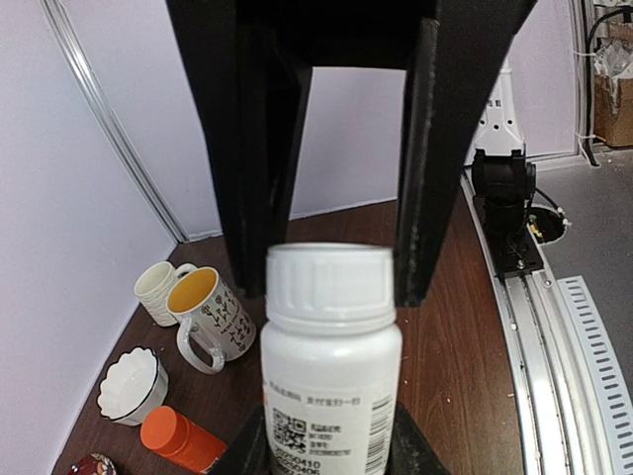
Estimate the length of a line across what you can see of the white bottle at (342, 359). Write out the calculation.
True span ≈ 2.9 cm
Edges: (262, 359), (400, 359)
Span in pixels = 400 - 262 = 138 px
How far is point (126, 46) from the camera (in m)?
0.548
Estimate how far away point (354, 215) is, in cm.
64.8
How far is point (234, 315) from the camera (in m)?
0.435
